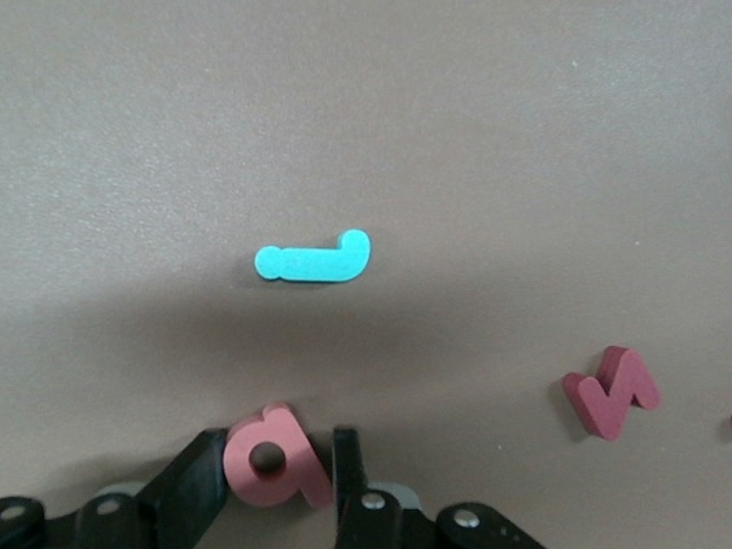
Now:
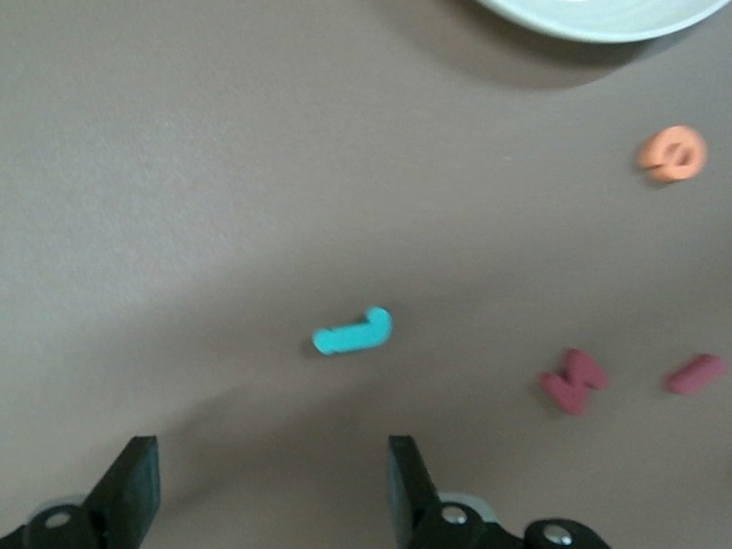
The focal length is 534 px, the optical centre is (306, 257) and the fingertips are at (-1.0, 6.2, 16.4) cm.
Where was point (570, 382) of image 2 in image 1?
[609, 392]
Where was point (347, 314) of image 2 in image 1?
[312, 233]
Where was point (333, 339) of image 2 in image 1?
[282, 261]
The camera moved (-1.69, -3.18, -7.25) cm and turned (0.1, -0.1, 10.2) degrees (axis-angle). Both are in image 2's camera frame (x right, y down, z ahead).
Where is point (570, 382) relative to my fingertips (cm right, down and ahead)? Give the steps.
Match in image 1: (609, 392)
Lens distortion: small
With the camera's turn undone = (609, 392) rotated by (-0.1, 0.1, -10.2) degrees = (630, 337)
Disparity in x = 630 - 570 = 60 px
Pixels from centre = 630 - 306 = 324 px
Depth = (focal length * move right - pixels from centre * move ahead) / disparity = (534 * (-1.69) - 324 * (-7.25)) / 60 = (-902.46 - (-2349)) / 60 = 1446.54 / 60 = 24.1 cm
Right of the camera = (x - centre x) * depth / focal length = (570 - 306) * 24.1 / 534 = 11.9 cm
Down from the camera = (y - centre y) * depth / focal length = (382 - 257) * 24.1 / 534 = 5.6 cm
From the fingertips = (right, down, depth) - fingertips = (11.9, 5.6, 24.1) - (-1.0, 6.2, 16.4) = (12.9, -0.6, 7.7) cm
Would the fingertips close on that exact spot? no
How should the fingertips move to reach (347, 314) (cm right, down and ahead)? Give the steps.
Match in image 1: (312, 233)
Lens distortion: small
With the camera's turn undone = (312, 233) rotated by (-0.1, 0.1, -10.2) degrees = (309, 233)
Disparity in y = 233 - 314 = -81 px
Pixels from centre = 233 - 257 = -24 px
Depth = (focal length * move down - pixels from centre * move ahead) / disparity = (534 * (-3.18) - (-24) * (-7.25)) / (-81) = (-1698.12 - 174) / (-81) = -1872.12 / (-81) = 23.1 cm
Right of the camera = (x - centre x) * depth / focal length = (347 - 306) * 23.1 / 534 = 1.8 cm
Down from the camera = (y - centre y) * depth / focal length = (314 - 257) * 23.1 / 534 = 2.5 cm
From the fingertips = (right, down, depth) - fingertips = (1.8, 2.5, 23.1) - (-1.0, 6.2, 16.4) = (2.8, -3.7, 6.7) cm
Would the fingertips close on that exact spot? no
